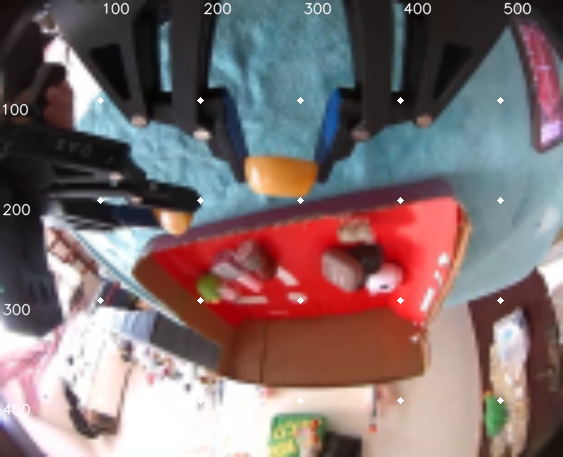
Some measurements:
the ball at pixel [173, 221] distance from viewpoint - 15 centimeters
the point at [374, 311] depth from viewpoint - 35 centimeters
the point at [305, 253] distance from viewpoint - 26 centimeters
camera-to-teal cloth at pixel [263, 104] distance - 14 centimeters
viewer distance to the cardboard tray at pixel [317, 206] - 19 centimeters
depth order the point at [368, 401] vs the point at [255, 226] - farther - The point at [368, 401]
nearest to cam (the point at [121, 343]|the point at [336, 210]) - The point at [336, 210]
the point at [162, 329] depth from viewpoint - 107 centimeters
